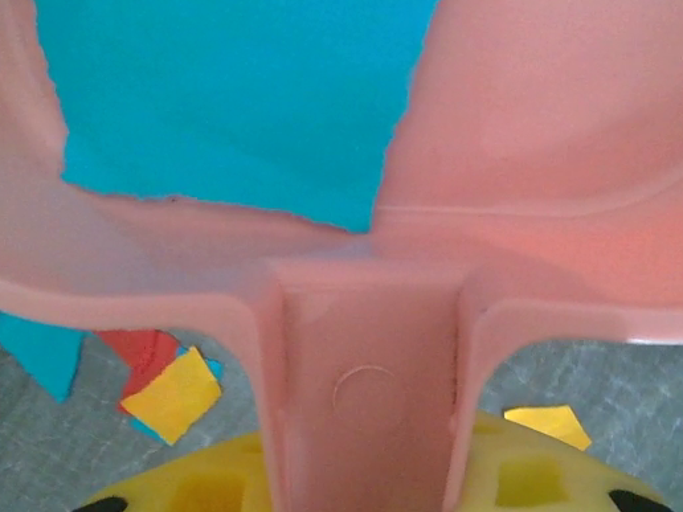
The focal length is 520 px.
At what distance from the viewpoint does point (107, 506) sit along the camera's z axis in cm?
6.5

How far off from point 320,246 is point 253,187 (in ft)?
0.056

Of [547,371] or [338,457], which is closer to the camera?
[338,457]

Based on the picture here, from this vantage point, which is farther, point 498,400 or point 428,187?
point 498,400

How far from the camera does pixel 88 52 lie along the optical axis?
8.0 centimetres

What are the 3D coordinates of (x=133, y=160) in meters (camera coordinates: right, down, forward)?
(-0.033, -0.015, 0.083)

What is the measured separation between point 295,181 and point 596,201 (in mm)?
47

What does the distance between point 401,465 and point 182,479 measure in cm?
2.9

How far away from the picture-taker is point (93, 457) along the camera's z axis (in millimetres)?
329

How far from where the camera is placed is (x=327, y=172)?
0.082 metres

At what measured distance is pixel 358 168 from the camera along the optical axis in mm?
81

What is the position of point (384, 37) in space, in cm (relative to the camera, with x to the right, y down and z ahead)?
(0.7, -3.3, 7.7)

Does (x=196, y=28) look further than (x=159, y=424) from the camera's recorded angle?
No

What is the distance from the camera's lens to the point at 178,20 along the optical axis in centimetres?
7.7

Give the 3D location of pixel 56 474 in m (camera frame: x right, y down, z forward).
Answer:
(-0.176, 0.135, 0.329)

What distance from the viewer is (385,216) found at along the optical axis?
8.2cm

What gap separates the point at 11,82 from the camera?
8.1 cm

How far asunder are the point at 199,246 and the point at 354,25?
40 mm

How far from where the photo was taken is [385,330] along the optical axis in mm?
63

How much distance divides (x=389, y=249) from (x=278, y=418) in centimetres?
2.6

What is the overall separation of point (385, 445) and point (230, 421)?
0.282 metres
